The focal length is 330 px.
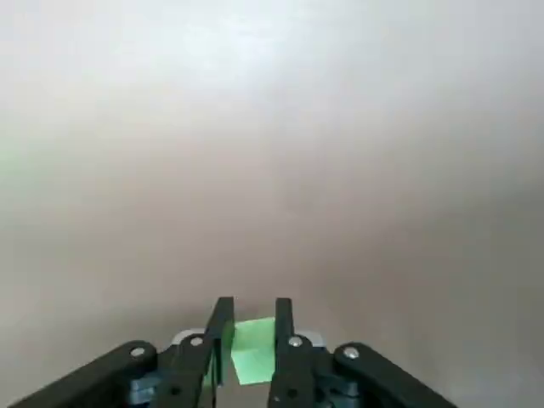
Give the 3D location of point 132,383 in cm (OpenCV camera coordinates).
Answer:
(-4.2, 5.2, 9.7)

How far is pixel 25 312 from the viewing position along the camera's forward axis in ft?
1.041

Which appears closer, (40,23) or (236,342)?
(236,342)

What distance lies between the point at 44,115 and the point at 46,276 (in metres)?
0.148

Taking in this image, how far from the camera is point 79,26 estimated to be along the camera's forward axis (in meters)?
0.238

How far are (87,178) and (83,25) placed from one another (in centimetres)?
11.6

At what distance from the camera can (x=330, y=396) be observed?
0.100 metres

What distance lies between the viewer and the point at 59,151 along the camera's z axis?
0.273 m

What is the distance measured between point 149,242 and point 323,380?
0.720ft

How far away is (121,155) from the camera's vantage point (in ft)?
0.863

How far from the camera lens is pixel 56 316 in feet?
1.017

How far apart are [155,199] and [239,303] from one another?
0.109m

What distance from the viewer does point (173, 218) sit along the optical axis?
271 millimetres

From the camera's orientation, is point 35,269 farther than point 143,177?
Yes

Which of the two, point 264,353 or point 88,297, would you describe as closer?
point 264,353

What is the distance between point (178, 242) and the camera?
274mm

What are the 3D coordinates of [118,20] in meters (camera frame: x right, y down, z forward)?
(-0.110, -0.133, 0.231)

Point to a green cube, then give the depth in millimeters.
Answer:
[253, 352], 147 millimeters
